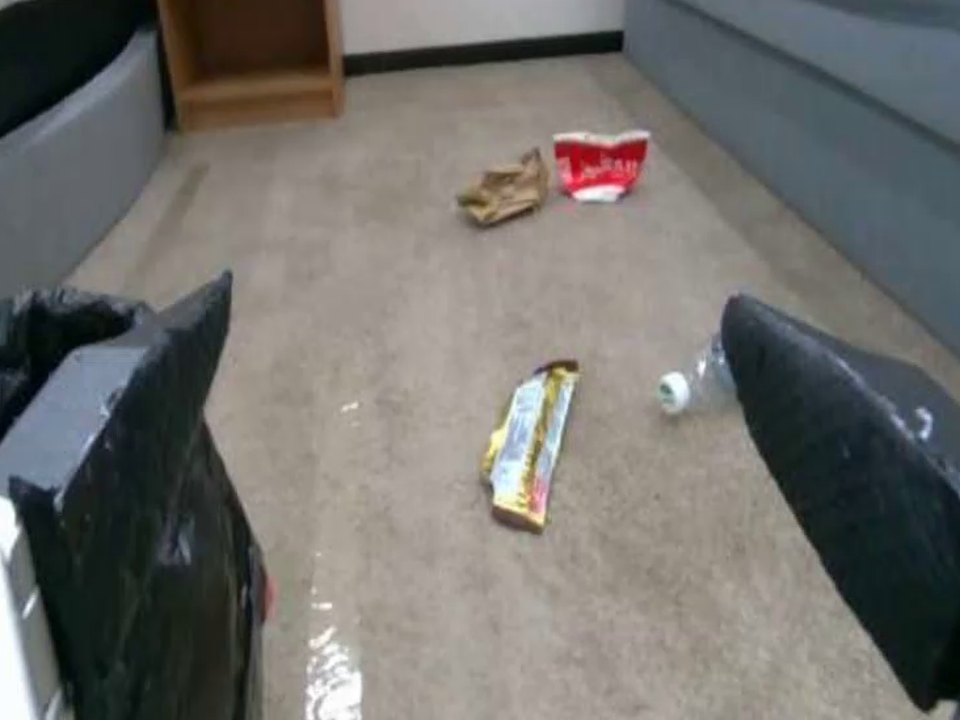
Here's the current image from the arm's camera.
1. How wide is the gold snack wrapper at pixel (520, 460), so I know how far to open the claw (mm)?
I'd put it at 70 millimetres.
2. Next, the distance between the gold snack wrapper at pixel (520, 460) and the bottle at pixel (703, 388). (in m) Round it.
It comes to 0.23 metres.
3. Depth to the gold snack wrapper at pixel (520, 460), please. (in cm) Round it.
Somewhere near 66 centimetres.
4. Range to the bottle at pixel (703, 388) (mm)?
720 millimetres.
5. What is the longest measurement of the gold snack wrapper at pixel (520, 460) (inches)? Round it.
My estimate is 7 inches.
